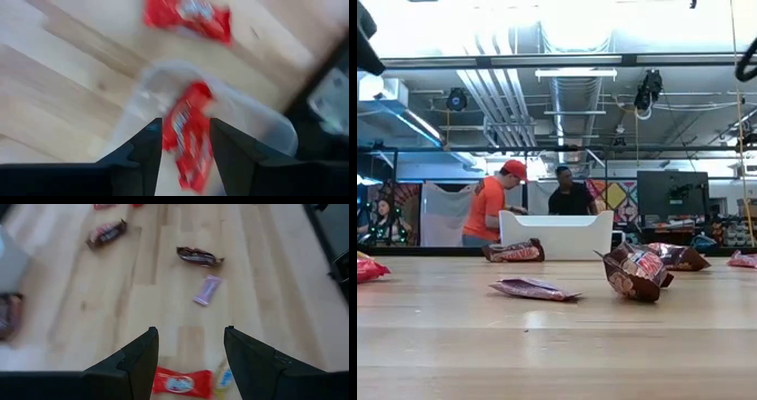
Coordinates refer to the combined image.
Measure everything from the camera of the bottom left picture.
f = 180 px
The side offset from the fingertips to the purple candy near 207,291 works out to 4.3 centimeters right.
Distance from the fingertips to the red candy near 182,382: 15.1 centimeters.
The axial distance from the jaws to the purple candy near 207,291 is 19.9 centimeters.
